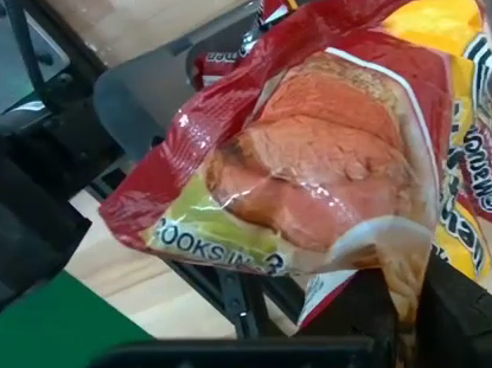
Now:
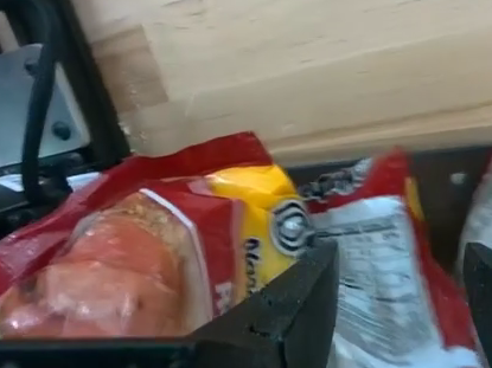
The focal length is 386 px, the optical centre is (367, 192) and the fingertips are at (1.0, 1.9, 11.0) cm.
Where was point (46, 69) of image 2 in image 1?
[15, 2]
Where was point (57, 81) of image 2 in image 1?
[25, 14]
